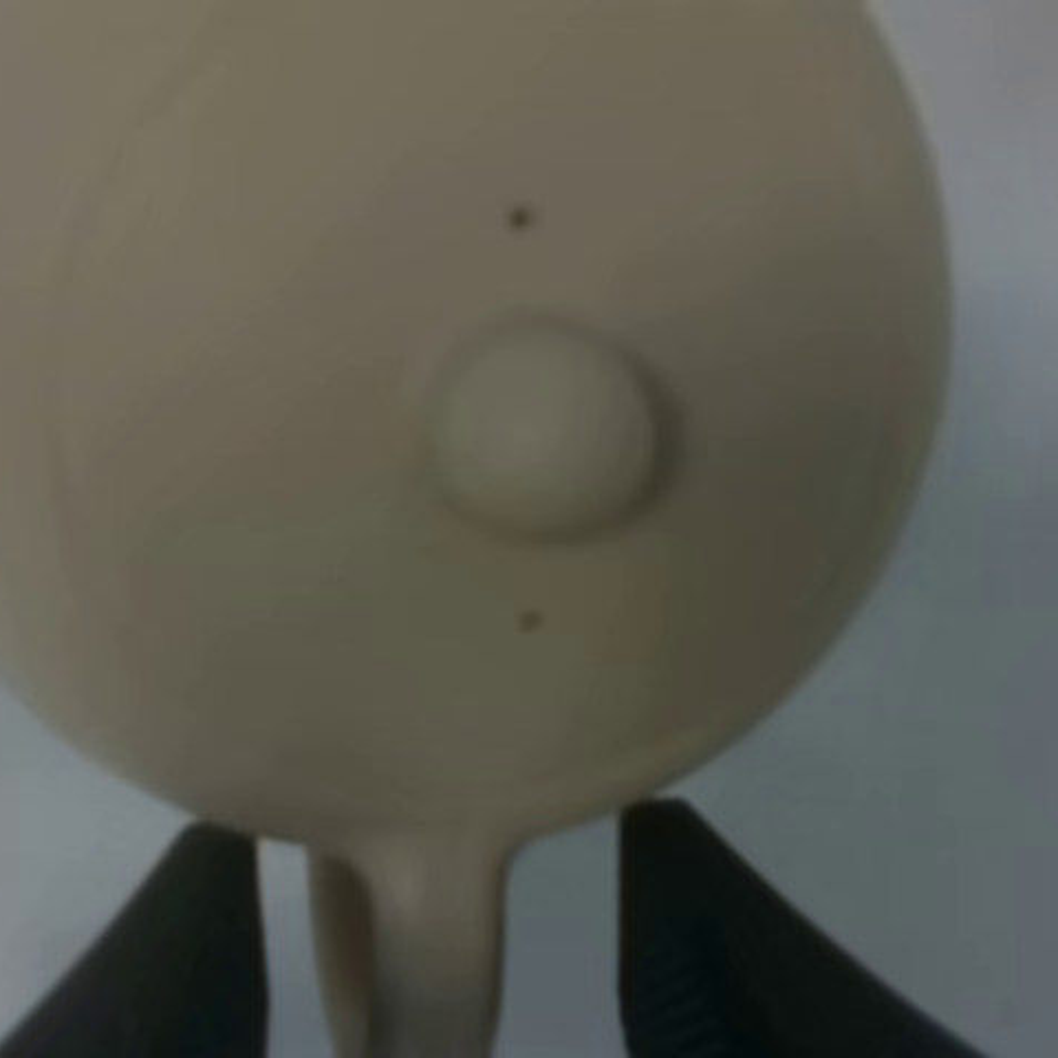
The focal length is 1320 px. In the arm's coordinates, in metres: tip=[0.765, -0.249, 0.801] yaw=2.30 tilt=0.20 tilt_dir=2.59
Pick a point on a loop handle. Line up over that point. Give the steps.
Loop handle: pixel (406, 946)
Spot straight below the gripper: (420, 877)
Error right in the picture ≈ -0.005 m
Error up in the picture ≈ 0.008 m (measured parallel to the ground, though from here the point appears below the landing spot)
Picture right, in the arm's axes = (cos(yaw), sin(yaw)) = (cos(2.30), sin(2.30)) = (-0.666, 0.746)
Picture up, in the arm's axes = (-sin(yaw), cos(yaw)) = (-0.746, -0.666)
Move = error right × picture right + error up × picture up = -0.005 × (-0.666, 0.746) + 0.008 × (-0.746, -0.666) = (-0.003, -0.009) m
New position = tip + move = (0.765, -0.249) + (-0.003, -0.009) = (0.762, -0.258) m
Distance to move = √((-0.003)² + (-0.009)²) = 0.009 m
Lined up already (within 0.02 m)? 0.009 < 0.02, so yes
